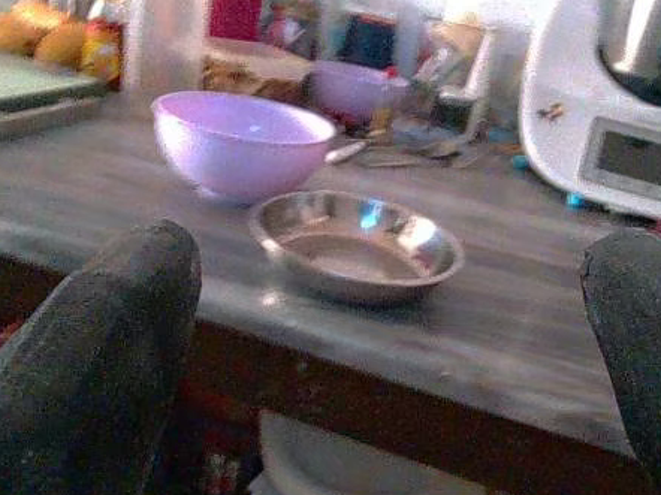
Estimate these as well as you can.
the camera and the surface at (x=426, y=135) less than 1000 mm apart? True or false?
True
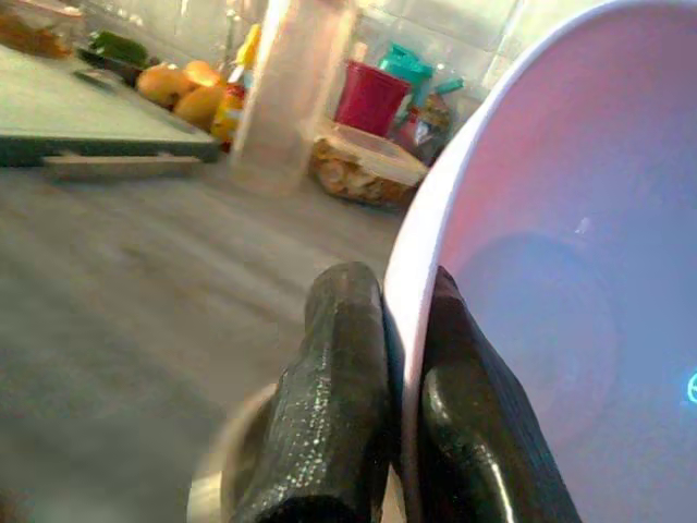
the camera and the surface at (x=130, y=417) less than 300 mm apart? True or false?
True
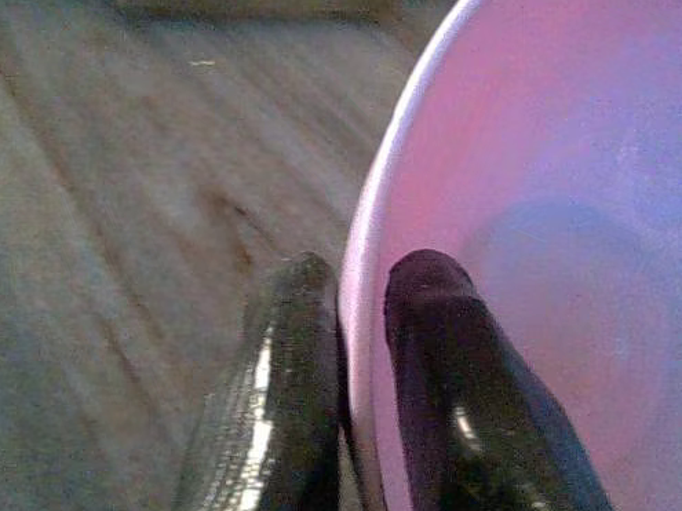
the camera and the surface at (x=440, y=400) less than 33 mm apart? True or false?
False
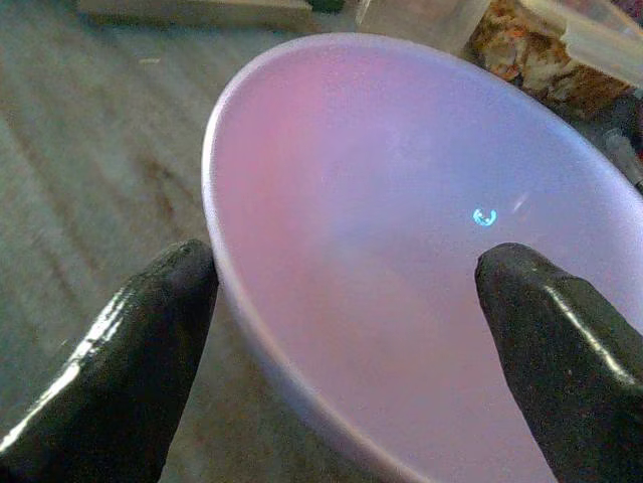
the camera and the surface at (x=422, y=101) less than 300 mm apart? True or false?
True
